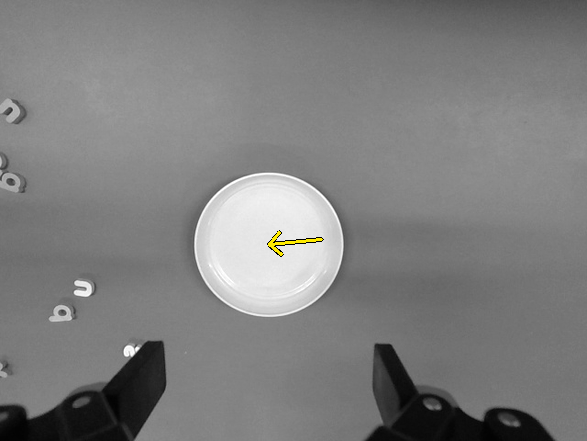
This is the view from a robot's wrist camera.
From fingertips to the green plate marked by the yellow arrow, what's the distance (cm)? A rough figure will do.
33 cm
